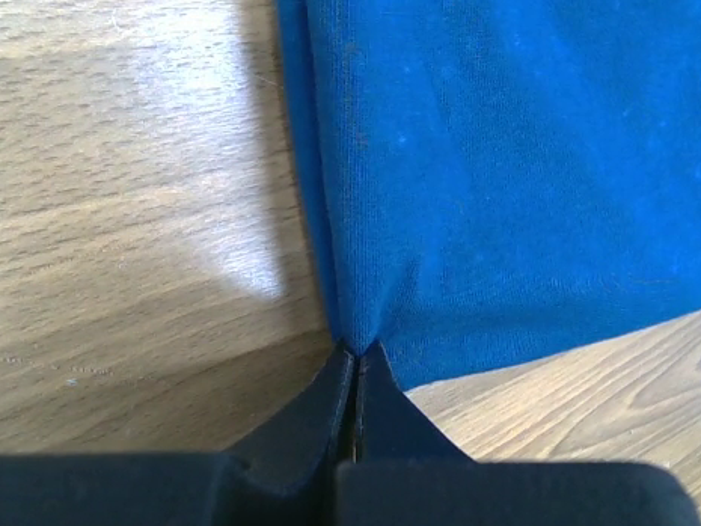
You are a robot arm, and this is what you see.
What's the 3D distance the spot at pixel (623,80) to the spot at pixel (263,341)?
13.5 cm
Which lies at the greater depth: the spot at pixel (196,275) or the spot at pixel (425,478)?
the spot at pixel (196,275)
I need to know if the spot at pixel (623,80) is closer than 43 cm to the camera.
yep
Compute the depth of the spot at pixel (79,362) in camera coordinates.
12.2 cm
